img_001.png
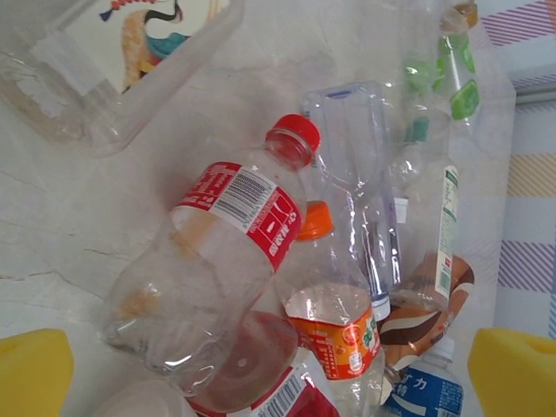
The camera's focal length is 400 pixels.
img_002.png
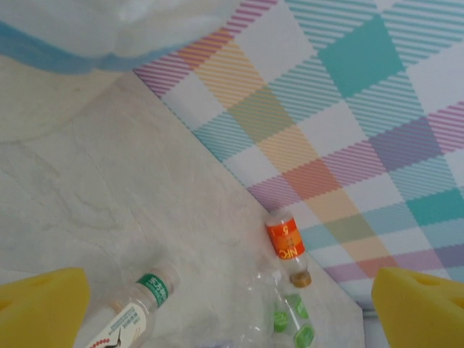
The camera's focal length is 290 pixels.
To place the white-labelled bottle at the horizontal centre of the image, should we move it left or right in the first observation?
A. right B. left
A
